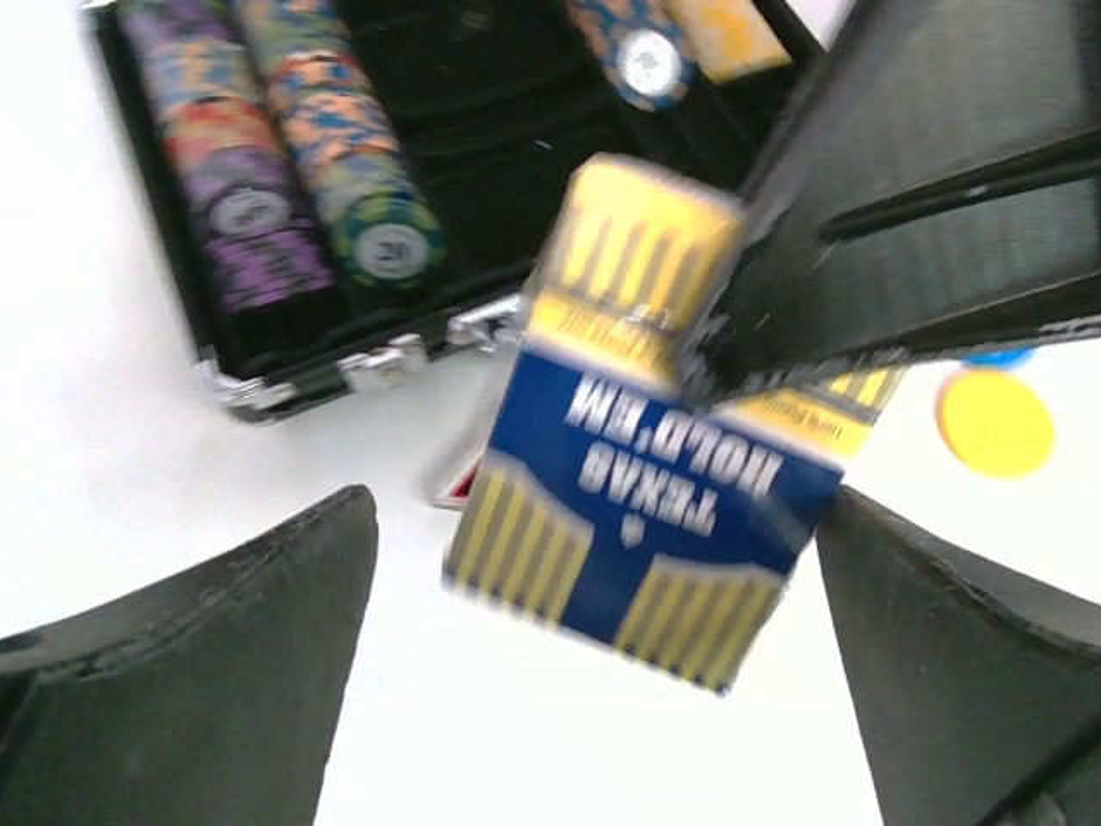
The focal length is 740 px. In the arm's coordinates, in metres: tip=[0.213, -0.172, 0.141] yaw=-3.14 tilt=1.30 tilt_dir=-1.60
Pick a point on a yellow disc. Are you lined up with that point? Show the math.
Yellow disc: at (996, 425)
Going straight down, the gripper lands at: (594, 503)
Offset right in the image: about 0.187 m
Offset up in the image: about 0.080 m
Image right, in the arm's axes = (cos(yaw), sin(yaw)) = (cos(-3.14), sin(-3.14)) = (-1.000, -0.002)
Image up, in the arm's axes = (-sin(yaw), cos(yaw)) = (0.002, -1.000)
Move = offset right * image right + offset up * image up = 0.187 * (-1.000, -0.002) + 0.080 * (0.002, -1.000) = (-0.187, -0.080) m
Goal = tip + move = (0.213, -0.172) + (-0.187, -0.080) = (0.026, -0.252) m
Length of the move = sqrt((-0.187)^2 + (-0.080)^2) = 0.203 m
Lined up (within 0.02 m)? 0.203 >= 0.02, so no
